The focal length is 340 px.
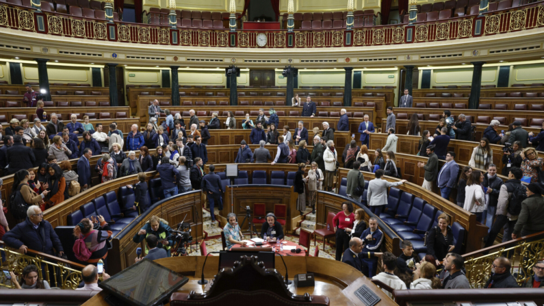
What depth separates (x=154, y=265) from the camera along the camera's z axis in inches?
98.6

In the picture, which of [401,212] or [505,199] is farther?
[401,212]

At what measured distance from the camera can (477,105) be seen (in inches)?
463

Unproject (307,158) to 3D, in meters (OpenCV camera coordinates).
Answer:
(0.93, 0.14, 8.98)

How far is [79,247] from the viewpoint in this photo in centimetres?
438

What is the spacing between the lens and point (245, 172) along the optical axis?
8.78 metres

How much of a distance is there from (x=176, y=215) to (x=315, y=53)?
9938 mm

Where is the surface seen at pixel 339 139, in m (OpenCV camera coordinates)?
(2.09, -0.42, 10.56)

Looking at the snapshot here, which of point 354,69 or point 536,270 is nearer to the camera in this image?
point 536,270

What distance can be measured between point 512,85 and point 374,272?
12.0m

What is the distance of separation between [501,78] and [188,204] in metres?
13.2

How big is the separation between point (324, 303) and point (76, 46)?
1347 centimetres

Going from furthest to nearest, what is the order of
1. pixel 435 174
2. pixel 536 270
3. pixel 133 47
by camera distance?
pixel 133 47 > pixel 435 174 > pixel 536 270

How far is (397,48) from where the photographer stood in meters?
13.2

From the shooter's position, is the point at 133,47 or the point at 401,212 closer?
the point at 401,212

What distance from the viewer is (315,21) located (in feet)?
53.5

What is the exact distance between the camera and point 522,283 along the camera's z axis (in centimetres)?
415

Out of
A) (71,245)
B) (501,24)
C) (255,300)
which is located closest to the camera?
(255,300)

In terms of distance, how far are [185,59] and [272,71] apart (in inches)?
179

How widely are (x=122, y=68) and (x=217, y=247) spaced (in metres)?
12.4

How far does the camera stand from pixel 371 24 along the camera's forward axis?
16.1m

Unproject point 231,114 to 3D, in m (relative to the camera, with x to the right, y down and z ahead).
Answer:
(-1.34, -1.27, 11.38)

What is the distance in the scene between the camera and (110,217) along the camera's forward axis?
6.42 meters
